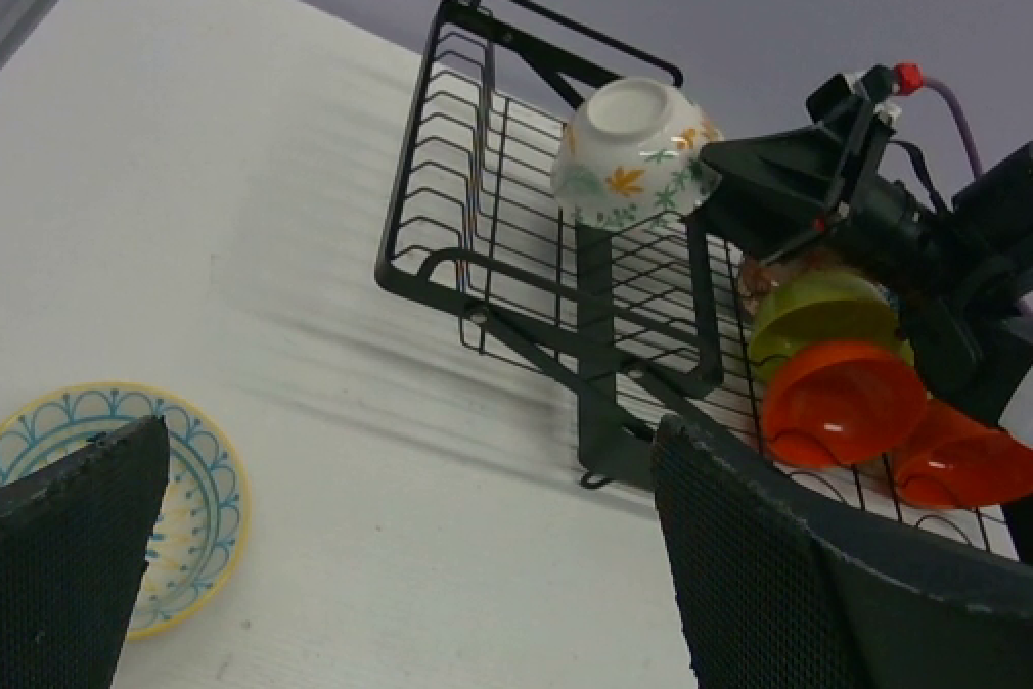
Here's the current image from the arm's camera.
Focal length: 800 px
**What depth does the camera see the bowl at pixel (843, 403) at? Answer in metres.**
0.594 m

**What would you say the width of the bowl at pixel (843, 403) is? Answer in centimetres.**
11.3 cm

